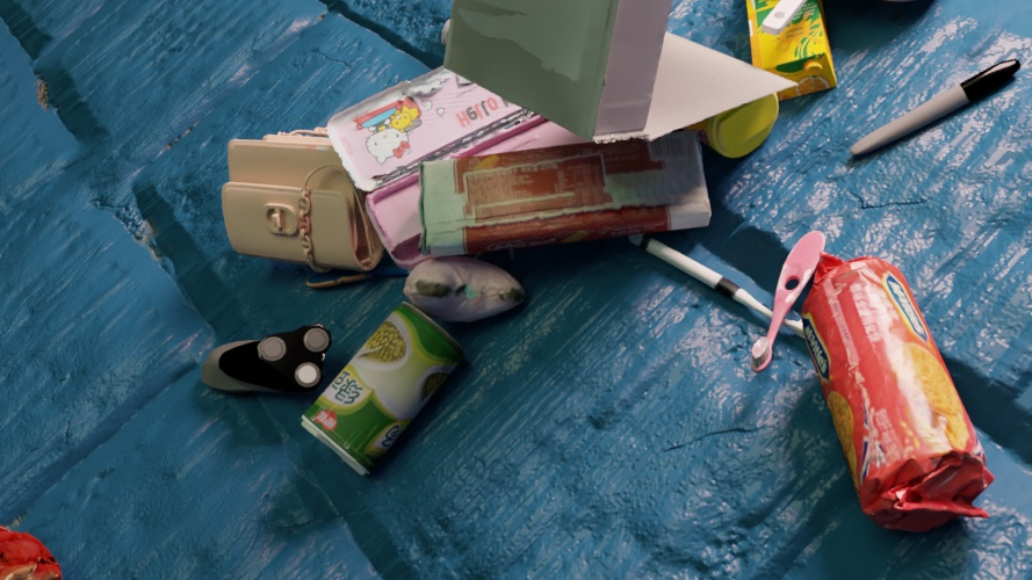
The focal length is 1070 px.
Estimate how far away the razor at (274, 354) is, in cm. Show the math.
Edges: (201, 376), (329, 348)
True span parallel to the image plane ~ 11.2 cm
Span in pixels = sqrt((329 - 201)**2 + (376 - 348)**2) = 131 px
Depth = focal length * true span / span in pixels = 1070 * 11.2 / 131 = 91.5 cm
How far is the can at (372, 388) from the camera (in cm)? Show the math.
Edges: (437, 323), (332, 450)
True span parallel to the image plane ~ 12.8 cm
Span in pixels = sqrt((437 - 332)**2 + (450 - 323)**2) = 165 px
Depth = focal length * true span / span in pixels = 1070 * 12.8 / 165 = 83.0 cm
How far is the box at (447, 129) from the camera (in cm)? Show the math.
Edges: (391, 260), (565, 128)
True span parallel to the image plane ~ 18.5 cm
Span in pixels = sqrt((565 - 391)**2 + (260 - 128)**2) = 218 px
Depth = focal length * true span / span in pixels = 1070 * 18.5 / 218 = 90.8 cm
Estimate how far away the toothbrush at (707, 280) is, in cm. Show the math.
Edges: (633, 235), (803, 329)
True span parallel to the image plane ~ 14.3 cm
Span in pixels = sqrt((803 - 633)**2 + (329 - 235)**2) = 194 px
Depth = focal length * true span / span in pixels = 1070 * 14.3 / 194 = 78.9 cm
